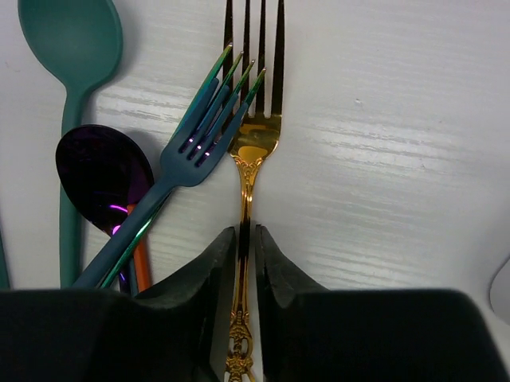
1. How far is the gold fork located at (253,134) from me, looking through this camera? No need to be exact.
14 cm.
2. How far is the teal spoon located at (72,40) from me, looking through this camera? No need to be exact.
13 cm.
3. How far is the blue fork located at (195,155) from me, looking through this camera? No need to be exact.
14 cm.
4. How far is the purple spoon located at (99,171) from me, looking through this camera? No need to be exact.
13 cm.
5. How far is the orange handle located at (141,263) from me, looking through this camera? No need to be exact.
15 cm.
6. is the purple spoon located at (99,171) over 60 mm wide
No.
